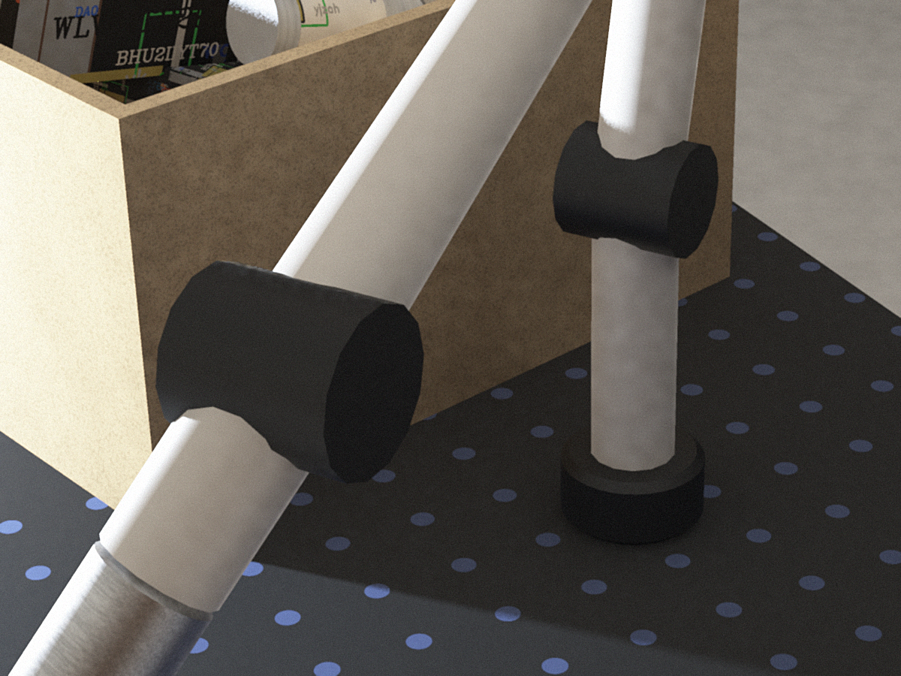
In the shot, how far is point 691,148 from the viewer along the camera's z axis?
1.04 meters

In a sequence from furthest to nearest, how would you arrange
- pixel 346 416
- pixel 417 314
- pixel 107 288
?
pixel 417 314, pixel 107 288, pixel 346 416

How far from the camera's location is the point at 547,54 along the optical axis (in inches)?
31.74

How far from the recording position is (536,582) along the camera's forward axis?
109.9 centimetres

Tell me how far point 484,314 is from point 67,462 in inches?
8.97

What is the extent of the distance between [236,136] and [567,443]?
21.9 centimetres

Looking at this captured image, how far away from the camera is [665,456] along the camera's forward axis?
112.0cm

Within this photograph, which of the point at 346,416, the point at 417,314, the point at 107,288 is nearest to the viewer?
the point at 346,416

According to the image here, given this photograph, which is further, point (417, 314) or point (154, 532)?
point (417, 314)

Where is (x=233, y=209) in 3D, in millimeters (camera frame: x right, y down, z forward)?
(-100, -59, 1095)

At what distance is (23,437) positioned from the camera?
1.22m

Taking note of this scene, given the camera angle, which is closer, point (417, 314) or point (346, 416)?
point (346, 416)

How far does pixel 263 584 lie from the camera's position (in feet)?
3.62

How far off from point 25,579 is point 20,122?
21.4 centimetres

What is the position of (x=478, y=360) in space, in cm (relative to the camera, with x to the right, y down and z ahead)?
(1.5, 1.2, 124.5)

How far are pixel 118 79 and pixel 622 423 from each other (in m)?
0.41

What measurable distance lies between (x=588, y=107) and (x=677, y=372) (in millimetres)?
152

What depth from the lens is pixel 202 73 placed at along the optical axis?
1.37 m

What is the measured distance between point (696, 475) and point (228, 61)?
0.43 m

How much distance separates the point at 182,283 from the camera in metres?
1.09

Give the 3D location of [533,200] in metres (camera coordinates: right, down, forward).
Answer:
(0.043, -0.072, 1.231)

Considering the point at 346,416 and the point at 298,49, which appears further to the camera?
the point at 298,49

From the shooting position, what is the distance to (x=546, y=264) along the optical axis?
125.5cm
